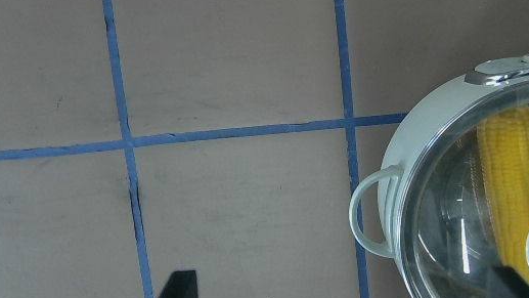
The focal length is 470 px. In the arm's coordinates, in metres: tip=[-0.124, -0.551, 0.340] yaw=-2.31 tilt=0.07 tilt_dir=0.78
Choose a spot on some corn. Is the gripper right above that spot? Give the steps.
Corn: pixel (513, 163)
Going straight down, the gripper lands at: (337, 131)
Offset right in the image ~ 0.145 m
Offset up in the image ~ -0.013 m
Image right, in the arm's axes = (cos(yaw), sin(yaw)) = (cos(-2.31), sin(-2.31)) = (-0.674, -0.739)
Image up, in the arm's axes = (-sin(yaw), cos(yaw)) = (0.739, -0.674)
Move = offset right * image right + offset up * image up = 0.145 * (-0.674, -0.739) + (-0.013) * (0.739, -0.674) = (-0.107, -0.098) m
New position = tip + move = (-0.124, -0.551) + (-0.107, -0.098) = (-0.231, -0.649) m
Length of the move = sqrt((-0.107)**2 + (-0.098)**2) = 0.145 m
Lined up (within 0.02 m)? 0.145 >= 0.02, so no
